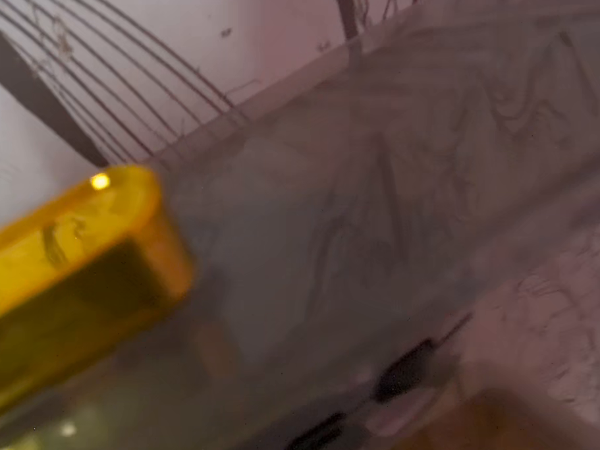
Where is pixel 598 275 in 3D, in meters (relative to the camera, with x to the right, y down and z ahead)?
(0.154, 0.027, 0.284)

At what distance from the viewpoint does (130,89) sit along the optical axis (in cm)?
10.1

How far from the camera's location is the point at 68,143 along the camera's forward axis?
94mm

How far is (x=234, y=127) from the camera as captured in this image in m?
0.121

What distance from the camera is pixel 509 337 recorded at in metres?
0.249

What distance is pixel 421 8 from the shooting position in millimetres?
150

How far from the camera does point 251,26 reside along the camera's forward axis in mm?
116

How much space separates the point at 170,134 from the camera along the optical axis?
11.0 cm

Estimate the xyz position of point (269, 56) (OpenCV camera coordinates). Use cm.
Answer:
(-0.9, -4.1, 12.2)

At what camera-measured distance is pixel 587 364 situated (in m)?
0.318

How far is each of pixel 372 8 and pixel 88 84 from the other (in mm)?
83

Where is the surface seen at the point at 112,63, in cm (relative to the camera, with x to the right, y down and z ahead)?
(-4.3, -3.4, 9.7)

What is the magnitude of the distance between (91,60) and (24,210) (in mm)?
35

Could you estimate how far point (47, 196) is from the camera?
94mm
